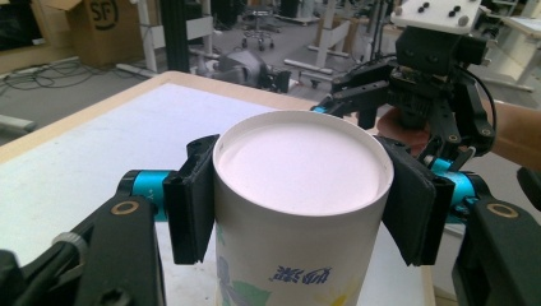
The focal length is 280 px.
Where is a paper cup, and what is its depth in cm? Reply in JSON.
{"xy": [303, 167], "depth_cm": 9.1}
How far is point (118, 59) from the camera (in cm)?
229.6
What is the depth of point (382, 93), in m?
0.237
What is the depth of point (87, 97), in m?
1.814
